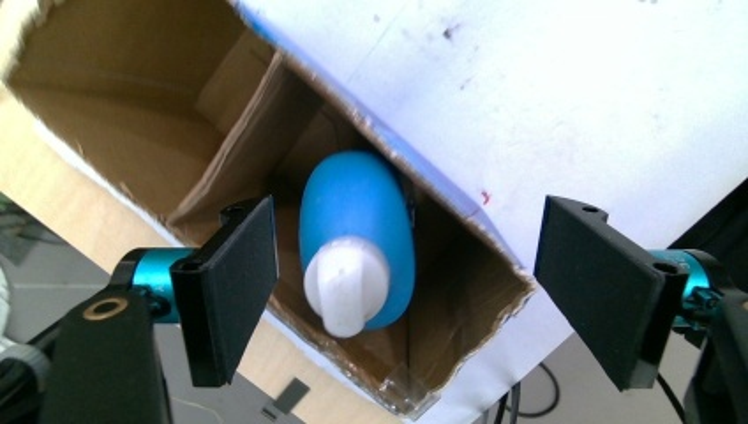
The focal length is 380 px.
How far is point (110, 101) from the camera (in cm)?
23.0
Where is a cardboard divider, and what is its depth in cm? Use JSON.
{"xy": [239, 151], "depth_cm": 18.7}
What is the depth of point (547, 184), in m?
0.322
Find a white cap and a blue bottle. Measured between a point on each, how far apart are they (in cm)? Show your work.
White cap: at (346, 285), depth: about 13.5 cm
Blue bottle: at (359, 232), depth: about 15.3 cm
Difference in the image plane: about 1.8 cm
Depth difference = 15.3 - 13.5 = 1.8 cm
Total distance = sqrt(difference in the image plane^2 + depth difference^2) = sqrt(1.8^2 + 1.8^2) = 2.5 cm
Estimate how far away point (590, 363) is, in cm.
110.4
